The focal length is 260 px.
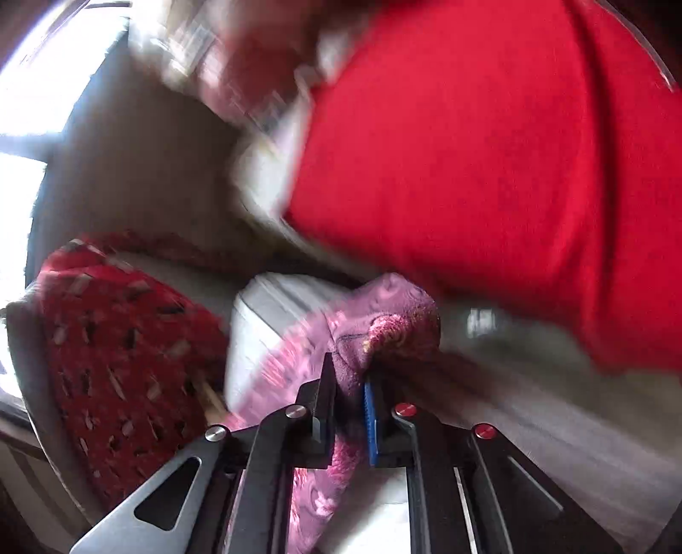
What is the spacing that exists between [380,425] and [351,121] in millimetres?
239

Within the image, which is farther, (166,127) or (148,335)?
(166,127)

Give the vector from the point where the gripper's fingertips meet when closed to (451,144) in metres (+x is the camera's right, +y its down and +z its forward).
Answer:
(0.065, -0.126, 0.005)

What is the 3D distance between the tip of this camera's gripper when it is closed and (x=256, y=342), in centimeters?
12.8

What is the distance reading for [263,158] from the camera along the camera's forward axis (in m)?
0.335

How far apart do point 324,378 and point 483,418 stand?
0.258 ft

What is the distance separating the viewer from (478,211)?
12.5cm

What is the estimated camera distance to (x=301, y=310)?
8.66 inches

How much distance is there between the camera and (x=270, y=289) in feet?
0.871

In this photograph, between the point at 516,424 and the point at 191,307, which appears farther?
the point at 191,307

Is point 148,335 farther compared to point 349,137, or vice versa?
point 148,335

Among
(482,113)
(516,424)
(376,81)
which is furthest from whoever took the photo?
(376,81)

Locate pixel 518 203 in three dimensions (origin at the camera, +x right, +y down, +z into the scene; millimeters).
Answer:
(89, -44, 108)

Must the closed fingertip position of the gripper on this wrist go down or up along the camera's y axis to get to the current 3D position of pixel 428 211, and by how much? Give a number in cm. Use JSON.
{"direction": "up", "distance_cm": 8.5}

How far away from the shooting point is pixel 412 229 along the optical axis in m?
0.161

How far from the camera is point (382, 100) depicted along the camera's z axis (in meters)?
0.178

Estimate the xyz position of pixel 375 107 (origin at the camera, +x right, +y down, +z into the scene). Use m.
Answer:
(0.026, -0.156, 0.184)

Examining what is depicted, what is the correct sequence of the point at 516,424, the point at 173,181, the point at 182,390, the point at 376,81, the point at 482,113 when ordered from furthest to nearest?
the point at 173,181 > the point at 182,390 > the point at 376,81 > the point at 482,113 > the point at 516,424

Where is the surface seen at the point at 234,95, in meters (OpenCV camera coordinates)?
(-0.149, -0.262, 0.257)

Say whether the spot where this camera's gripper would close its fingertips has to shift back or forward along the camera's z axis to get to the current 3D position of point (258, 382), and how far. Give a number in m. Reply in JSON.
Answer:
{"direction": "forward", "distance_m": 0.064}

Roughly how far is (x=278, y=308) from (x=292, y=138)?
0.680 feet

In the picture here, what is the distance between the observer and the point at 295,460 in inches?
2.51

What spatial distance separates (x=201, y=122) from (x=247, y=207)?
0.873 feet

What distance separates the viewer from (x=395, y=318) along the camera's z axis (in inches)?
4.16

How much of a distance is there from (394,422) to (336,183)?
198mm

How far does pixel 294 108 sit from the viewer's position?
0.278m

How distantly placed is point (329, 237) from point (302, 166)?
0.093 metres
